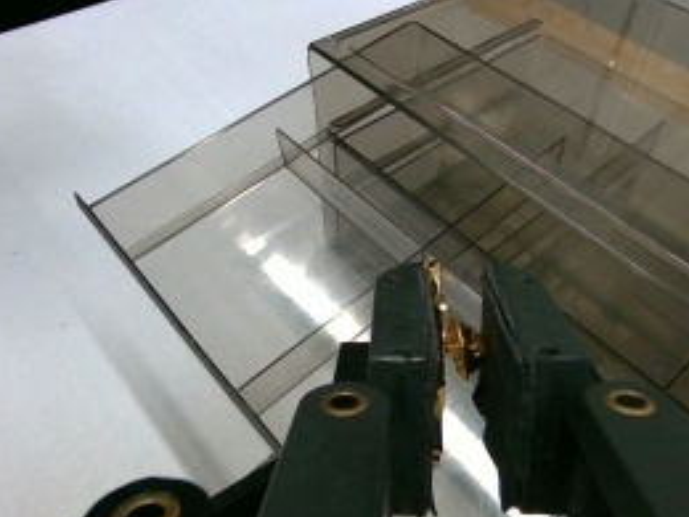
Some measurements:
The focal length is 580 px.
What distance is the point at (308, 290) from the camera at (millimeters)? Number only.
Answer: 264
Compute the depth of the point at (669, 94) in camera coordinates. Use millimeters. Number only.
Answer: 231
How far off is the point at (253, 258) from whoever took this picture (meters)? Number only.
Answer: 0.278
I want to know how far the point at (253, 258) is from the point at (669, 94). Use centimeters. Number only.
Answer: 19.8
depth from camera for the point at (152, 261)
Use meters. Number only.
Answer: 0.280
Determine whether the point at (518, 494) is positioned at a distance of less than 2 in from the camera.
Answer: Nope
